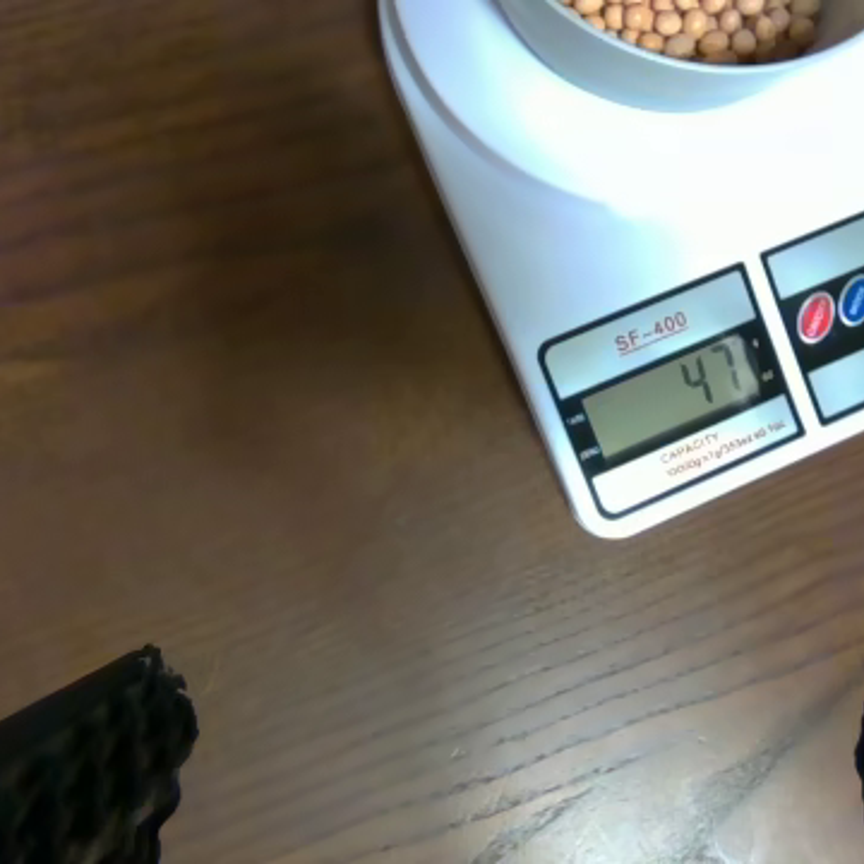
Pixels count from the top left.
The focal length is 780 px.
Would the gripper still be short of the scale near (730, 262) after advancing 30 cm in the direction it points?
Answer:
No.
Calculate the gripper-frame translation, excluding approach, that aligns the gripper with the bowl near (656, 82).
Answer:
2.9 cm to the right and 6.6 cm up.
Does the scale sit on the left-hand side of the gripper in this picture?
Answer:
No.
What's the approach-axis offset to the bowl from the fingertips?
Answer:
11.9 cm.
